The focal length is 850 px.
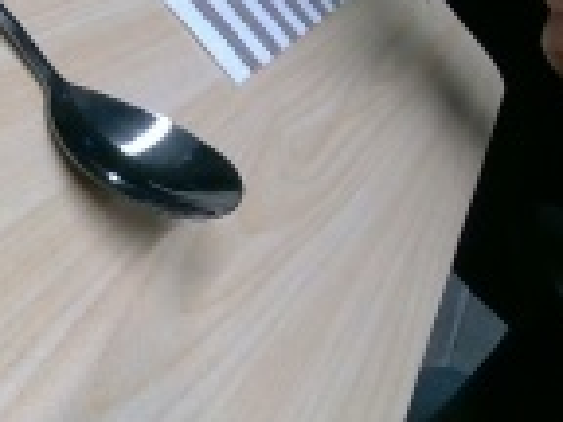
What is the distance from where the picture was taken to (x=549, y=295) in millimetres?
433

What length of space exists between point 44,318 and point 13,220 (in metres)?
0.02

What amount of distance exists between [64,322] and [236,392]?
0.05 metres

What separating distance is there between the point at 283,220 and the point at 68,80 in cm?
7.6

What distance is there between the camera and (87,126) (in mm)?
191

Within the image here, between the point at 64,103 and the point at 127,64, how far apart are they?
4.1 centimetres

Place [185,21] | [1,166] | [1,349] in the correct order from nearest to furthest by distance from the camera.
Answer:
[1,349] < [1,166] < [185,21]

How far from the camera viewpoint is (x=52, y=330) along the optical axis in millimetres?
161

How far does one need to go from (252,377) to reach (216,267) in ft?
0.10

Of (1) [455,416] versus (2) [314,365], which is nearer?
(2) [314,365]

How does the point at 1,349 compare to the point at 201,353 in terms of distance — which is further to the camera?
the point at 201,353

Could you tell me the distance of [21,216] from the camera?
17.1cm

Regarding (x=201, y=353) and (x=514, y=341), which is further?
(x=514, y=341)

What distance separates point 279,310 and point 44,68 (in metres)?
0.08

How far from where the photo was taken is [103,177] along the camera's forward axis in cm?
18.4

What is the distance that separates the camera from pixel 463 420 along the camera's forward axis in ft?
1.67

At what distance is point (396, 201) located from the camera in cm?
31.3

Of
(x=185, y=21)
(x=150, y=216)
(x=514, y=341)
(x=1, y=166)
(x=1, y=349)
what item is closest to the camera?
(x=1, y=349)

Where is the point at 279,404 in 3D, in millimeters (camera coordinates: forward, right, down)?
(199, -1, 45)

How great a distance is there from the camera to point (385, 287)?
0.884ft

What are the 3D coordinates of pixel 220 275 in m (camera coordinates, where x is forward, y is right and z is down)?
(0.210, -0.015, 0.016)

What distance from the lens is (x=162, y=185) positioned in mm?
186

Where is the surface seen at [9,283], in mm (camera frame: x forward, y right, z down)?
(159, -52, 14)
